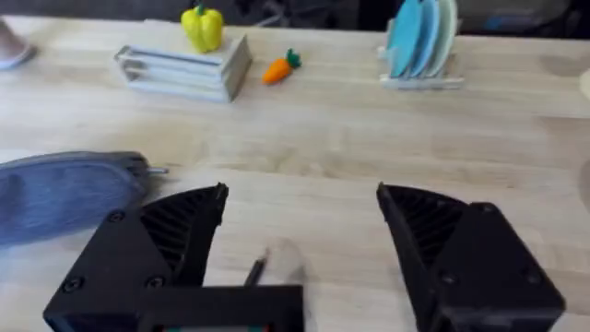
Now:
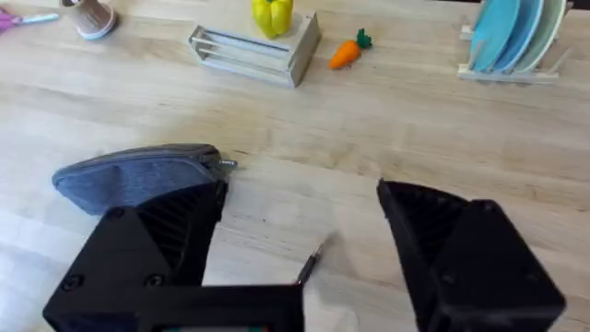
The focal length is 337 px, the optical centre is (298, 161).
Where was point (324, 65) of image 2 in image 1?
[257, 82]
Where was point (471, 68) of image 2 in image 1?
[391, 75]
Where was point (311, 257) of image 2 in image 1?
[257, 262]
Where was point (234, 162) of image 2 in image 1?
[165, 170]
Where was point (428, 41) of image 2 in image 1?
[351, 60]
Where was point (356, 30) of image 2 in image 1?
[285, 51]
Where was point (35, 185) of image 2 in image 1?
out of view
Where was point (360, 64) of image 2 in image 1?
[292, 80]
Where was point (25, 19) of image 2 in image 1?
out of view
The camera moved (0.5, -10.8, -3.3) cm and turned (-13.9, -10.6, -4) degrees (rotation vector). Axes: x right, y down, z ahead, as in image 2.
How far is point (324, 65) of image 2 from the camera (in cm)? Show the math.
Match in image 1: (257, 82)
Lens distortion: small
With the camera's turn undone = (257, 82) rotated by (13.9, 10.6, 4) degrees = (328, -12)
Disparity in y = -12 - 65 = -77 px
Pixels from centre = -12 - 161 = -173 px
Depth = (focal length × move down - pixels from centre × move ahead) / disparity = (337 × (-10.8) - (-173) × (-3.3)) / (-77) = (-3639.6 - 570.9) / (-77) = -4210.5 / (-77) = 54.7 cm
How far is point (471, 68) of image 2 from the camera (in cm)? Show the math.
Match in image 1: (391, 75)
Lens distortion: small
With the camera's turn undone = (391, 75) rotated by (13.9, 10.6, 4) degrees = (487, -21)
Disparity in y = -21 - 68 = -89 px
Pixels from centre = -21 - 161 = -182 px
Depth = (focal length × move down - pixels from centre × move ahead) / disparity = (337 × (-10.8) - (-182) × (-3.3)) / (-89) = (-3639.6 - 600.6) / (-89) = -4240.2 / (-89) = 47.6 cm
